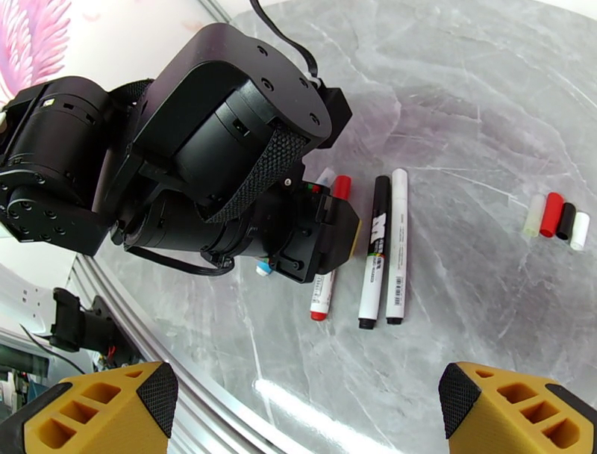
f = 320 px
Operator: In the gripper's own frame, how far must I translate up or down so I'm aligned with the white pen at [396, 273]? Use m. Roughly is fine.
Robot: Go 0.07 m down.
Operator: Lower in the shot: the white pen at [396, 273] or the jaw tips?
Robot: The jaw tips are lower in the shot.
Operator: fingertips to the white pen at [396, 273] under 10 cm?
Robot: no
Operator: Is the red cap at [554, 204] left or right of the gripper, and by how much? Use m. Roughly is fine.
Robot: It's 0.22 m right.
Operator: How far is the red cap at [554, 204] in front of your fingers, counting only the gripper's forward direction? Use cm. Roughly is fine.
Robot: 14 cm more.
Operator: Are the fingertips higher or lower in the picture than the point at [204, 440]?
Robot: In the picture, the fingertips appear higher than the point at [204, 440].
